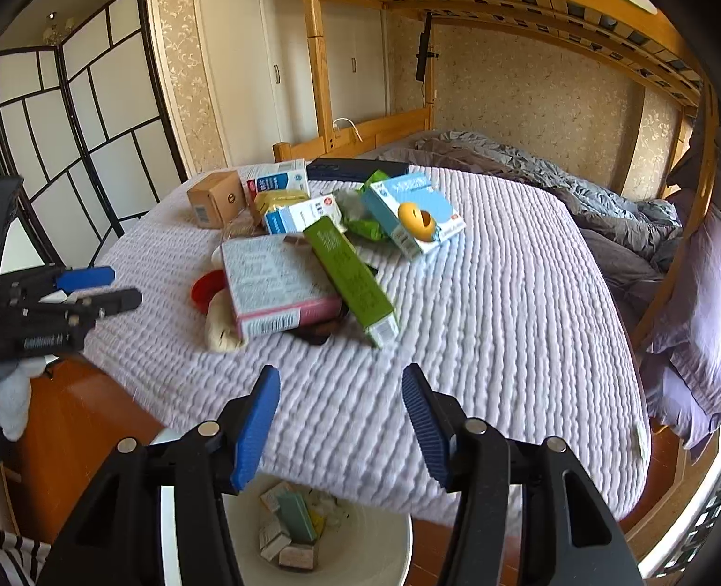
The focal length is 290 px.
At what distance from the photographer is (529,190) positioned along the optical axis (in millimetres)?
390

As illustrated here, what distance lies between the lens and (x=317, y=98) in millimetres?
1149

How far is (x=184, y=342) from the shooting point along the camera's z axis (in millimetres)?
208

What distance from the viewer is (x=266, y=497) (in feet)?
1.176

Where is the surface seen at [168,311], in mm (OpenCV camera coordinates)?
(-183, 17, 231)

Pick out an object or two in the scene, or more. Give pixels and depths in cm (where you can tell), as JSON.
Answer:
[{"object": "green box", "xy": [352, 279], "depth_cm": 18.6}, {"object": "pink box", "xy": [275, 283], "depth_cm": 19.5}, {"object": "yellow ring", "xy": [411, 213]}, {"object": "bin", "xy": [385, 565]}]

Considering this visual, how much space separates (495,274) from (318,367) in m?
0.182

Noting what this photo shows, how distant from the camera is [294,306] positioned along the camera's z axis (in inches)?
7.30

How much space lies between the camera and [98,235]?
116.9 cm

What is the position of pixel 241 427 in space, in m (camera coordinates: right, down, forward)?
(-0.035, 0.040, 0.073)

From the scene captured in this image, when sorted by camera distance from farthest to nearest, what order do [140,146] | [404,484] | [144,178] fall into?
[144,178]
[140,146]
[404,484]

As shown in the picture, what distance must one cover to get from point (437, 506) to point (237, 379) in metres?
0.158

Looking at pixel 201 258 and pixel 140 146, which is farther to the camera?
pixel 140 146

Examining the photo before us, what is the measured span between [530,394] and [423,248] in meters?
0.143

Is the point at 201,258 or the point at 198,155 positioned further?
the point at 198,155

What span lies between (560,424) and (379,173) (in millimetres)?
313

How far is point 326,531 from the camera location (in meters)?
0.326

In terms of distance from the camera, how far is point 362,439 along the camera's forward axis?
0.156 meters
